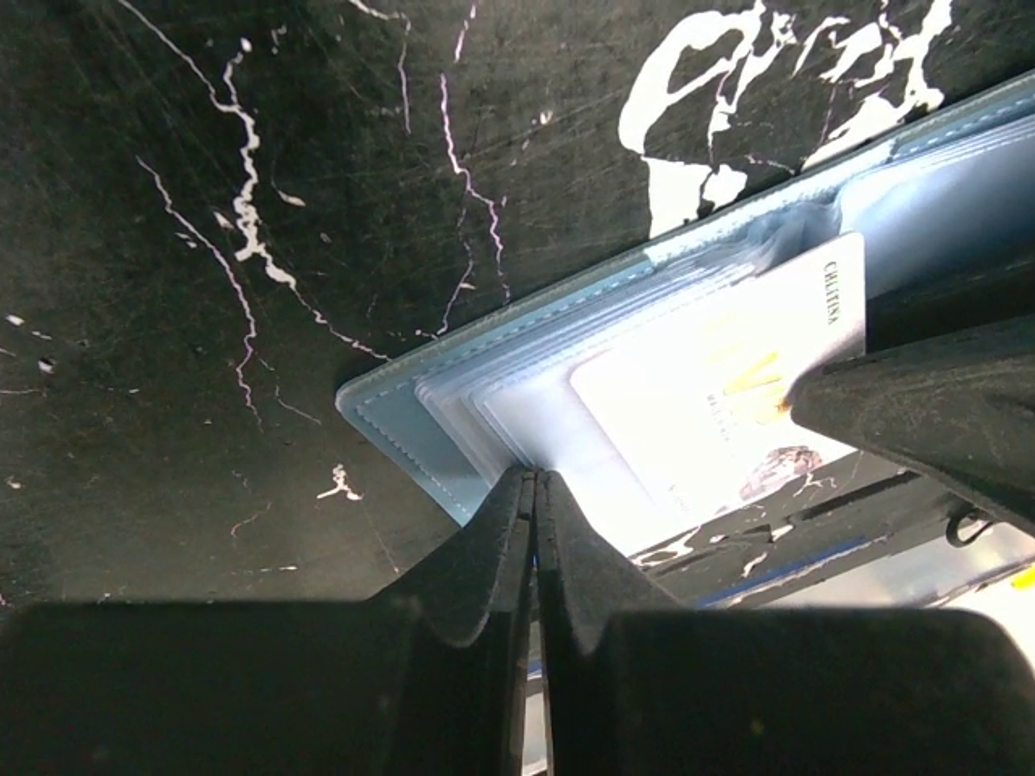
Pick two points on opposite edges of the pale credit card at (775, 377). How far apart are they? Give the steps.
Actual span ≈ 5.6 cm
Endpoints: (618, 450), (863, 338)
Apparent span = sqrt((863 - 618)^2 + (450 - 338)^2) = 269 px
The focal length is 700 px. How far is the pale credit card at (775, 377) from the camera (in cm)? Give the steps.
Depth = focal length * actual span / apparent span = 700 * 5.6 / 269 = 14.6 cm
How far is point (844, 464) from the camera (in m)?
0.25
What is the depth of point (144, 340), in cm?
9.5
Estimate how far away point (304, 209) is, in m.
0.09
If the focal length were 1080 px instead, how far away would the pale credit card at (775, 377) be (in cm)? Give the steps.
Depth = focal length * actual span / apparent span = 1080 * 5.6 / 269 = 22.5 cm
